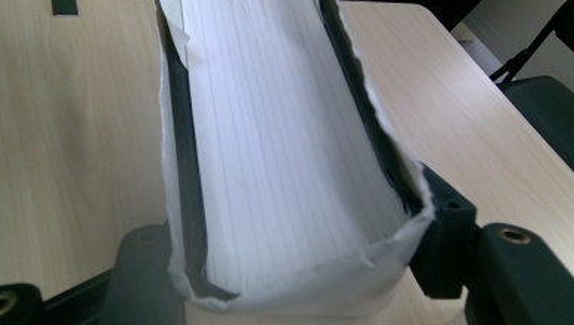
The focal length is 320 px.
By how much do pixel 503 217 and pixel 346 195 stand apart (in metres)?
0.325

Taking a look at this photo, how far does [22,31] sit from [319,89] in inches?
12.01

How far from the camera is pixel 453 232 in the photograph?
0.072 m

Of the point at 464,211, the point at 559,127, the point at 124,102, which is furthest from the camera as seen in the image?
the point at 559,127

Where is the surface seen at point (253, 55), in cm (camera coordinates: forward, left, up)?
(11.3, 1.2, 3.8)

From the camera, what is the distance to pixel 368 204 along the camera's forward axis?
84mm

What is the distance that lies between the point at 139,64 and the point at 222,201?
0.262 metres

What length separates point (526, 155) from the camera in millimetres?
400

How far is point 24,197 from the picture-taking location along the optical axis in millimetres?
206

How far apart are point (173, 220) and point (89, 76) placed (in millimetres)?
259

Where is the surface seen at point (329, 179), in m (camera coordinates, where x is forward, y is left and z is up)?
(0.087, -0.012, -0.005)

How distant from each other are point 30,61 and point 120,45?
2.84 inches

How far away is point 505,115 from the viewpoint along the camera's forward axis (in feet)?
1.423

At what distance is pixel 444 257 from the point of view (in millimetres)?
74

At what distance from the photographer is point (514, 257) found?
0.202 feet

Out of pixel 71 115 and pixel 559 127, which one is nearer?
pixel 71 115

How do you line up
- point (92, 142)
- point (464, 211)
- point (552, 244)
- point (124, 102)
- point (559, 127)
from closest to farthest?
point (464, 211), point (92, 142), point (124, 102), point (552, 244), point (559, 127)

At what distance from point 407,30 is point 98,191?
45.6 centimetres

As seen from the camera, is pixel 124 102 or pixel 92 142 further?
pixel 124 102

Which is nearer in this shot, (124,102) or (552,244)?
(124,102)

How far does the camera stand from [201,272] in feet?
0.236

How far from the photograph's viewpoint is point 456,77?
446mm

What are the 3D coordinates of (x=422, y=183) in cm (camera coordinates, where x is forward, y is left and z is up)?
(8.0, -3.4, -0.5)
